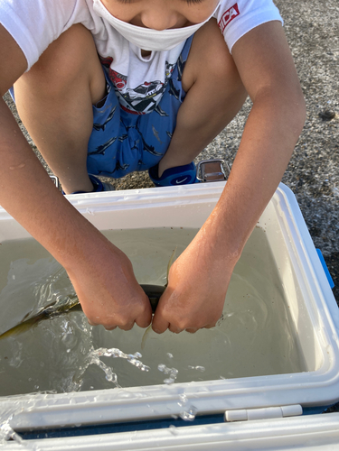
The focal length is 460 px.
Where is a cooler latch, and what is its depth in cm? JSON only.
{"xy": [263, 413], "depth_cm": 51.1}
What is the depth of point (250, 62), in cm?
67.3
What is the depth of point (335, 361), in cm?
55.4
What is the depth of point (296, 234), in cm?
67.1
